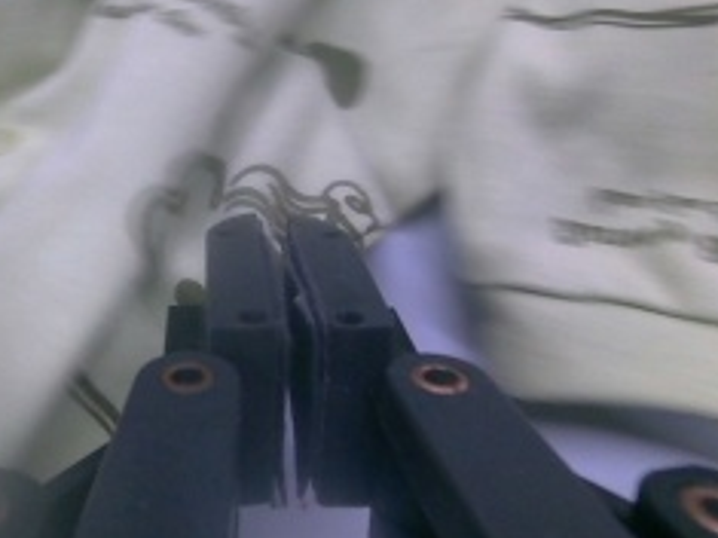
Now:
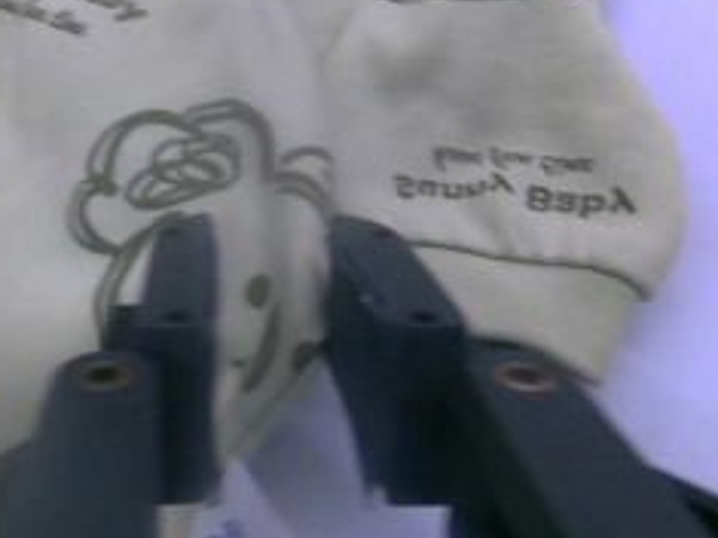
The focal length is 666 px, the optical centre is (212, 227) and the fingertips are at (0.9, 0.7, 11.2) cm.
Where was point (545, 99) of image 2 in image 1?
out of view
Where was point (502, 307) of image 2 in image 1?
[687, 373]
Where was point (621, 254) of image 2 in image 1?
out of view
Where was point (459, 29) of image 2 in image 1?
[625, 60]
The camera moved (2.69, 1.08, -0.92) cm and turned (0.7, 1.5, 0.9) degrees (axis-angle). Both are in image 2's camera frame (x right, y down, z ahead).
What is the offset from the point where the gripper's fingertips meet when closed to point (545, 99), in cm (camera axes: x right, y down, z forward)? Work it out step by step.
Match in image 1: out of view, so can't triangulate
Depth by eye ≈ 14.1 cm
Right of the camera = (x − centre x) × depth / focal length = (545 − 212) × 14.1 / 666 = 7.1 cm
Down from the camera = (y − centre y) × depth / focal length = (99 − 227) × 14.1 / 666 = -2.7 cm
From the fingertips = (right, down, depth) − fingertips = (7.1, -2.7, 14.1) − (0.9, 0.7, 11.2) = (6.2, -3.4, 2.9) cm
Would closing now pinch that exact spot? no
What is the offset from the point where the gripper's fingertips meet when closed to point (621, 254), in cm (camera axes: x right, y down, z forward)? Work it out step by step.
Match in image 1: out of view, so can't triangulate
Depth by eye ≈ 11.5 cm
Right of the camera = (x − centre x) × depth / focal length = (621 − 212) × 11.5 / 666 = 7.1 cm
Down from the camera = (y − centre y) × depth / focal length = (254 − 227) × 11.5 / 666 = 0.5 cm
From the fingertips = (right, down, depth) − fingertips = (7.1, 0.5, 11.5) − (0.9, 0.7, 11.2) = (6.2, -0.2, 0.3) cm
Would closing now pinch that exact spot? no
